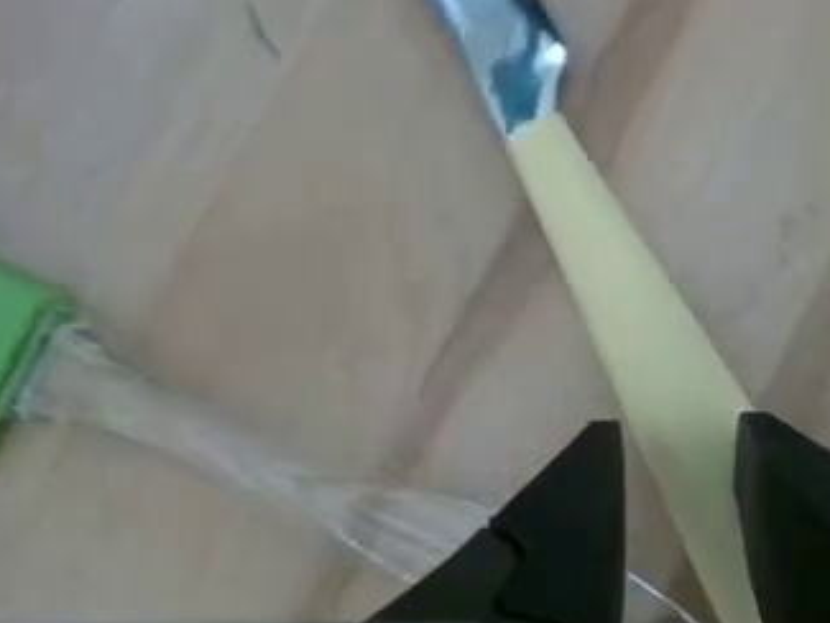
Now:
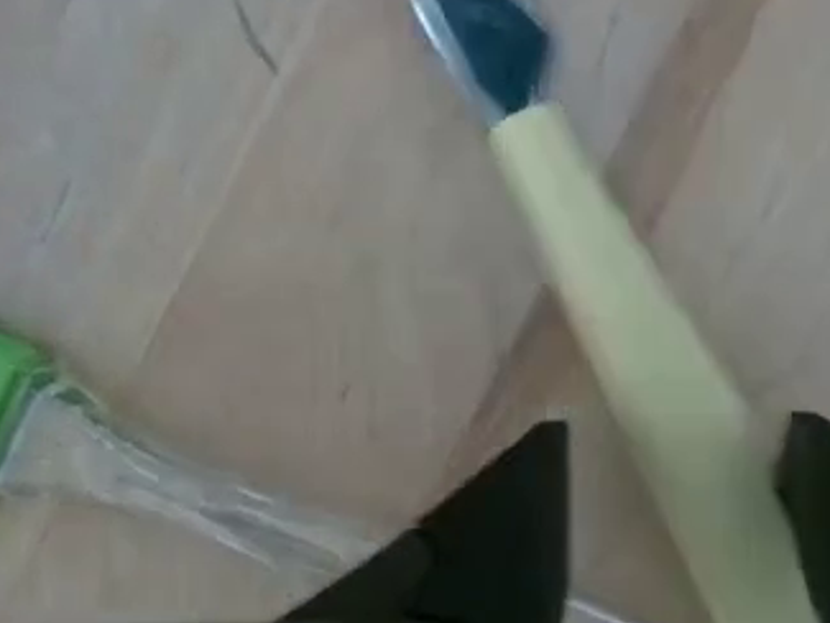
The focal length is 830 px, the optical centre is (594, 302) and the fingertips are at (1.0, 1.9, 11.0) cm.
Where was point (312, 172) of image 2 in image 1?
[305, 139]
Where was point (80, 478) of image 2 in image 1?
[90, 407]
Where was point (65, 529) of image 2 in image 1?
[74, 452]
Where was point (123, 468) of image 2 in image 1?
[128, 398]
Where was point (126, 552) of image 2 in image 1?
[123, 473]
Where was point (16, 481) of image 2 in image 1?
[35, 407]
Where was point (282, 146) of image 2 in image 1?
[280, 119]
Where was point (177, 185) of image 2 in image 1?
[189, 154]
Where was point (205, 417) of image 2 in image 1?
[201, 352]
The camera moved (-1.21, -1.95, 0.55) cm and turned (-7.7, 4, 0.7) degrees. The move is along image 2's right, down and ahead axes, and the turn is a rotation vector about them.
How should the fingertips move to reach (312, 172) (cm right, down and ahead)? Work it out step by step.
Match in image 1: (305, 139)
Lens distortion: small
Without the rotation = (305, 139) rotated by (7.7, -4, -0.7) degrees = (223, 17)
Parallax in y = 17 - 172 = -155 px
Pixels from centre = 17 - 302 = -285 px
Depth = (focal length * move down - pixels from centre * move ahead) / parallax = (830 * (-1.95) - (-285) * 0.55) / (-155) = (-1618.5 - (-156.75)) / (-155) = -1461.75 / (-155) = 9.4 cm
Right of the camera = (x - centre x) * depth / focal length = (312 - 594) * 9.4 / 830 = -3.2 cm
Down from the camera = (y - centre y) * depth / focal length = (172 - 302) * 9.4 / 830 = -1.5 cm
From the fingertips = (right, down, depth) - fingertips = (-3.2, -1.5, 9.4) - (1.0, 1.9, 11.0) = (-4.2, -3.4, -1.6) cm
Would the fingertips close on that exact spot? no
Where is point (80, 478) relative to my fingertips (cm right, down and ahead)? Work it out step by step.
Match in image 1: (90, 407)
Lens distortion: small
Without the rotation = (90, 407) rotated by (7.7, -4, -0.7) degrees = (13, 304)
Parallax in y = 304 - 478 = -174 px
Pixels from centre = 304 - 302 = 2 px
Depth = (focal length * move down - pixels from centre * move ahead) / parallax = (830 * (-1.95) - 2 * 0.55) / (-174) = (-1618.5 - 1.1) / (-174) = -1619.6 / (-174) = 9.3 cm
Right of the camera = (x - centre x) * depth / focal length = (80 - 594) * 9.3 / 830 = -5.8 cm
Down from the camera = (y - centre y) * depth / focal length = (478 - 302) * 9.3 / 830 = 2.0 cm
From the fingertips = (right, down, depth) - fingertips = (-5.8, 2.0, 9.3) - (1.0, 1.9, 11.0) = (-6.8, 0.1, -1.7) cm
Would the fingertips close on that exact spot? no
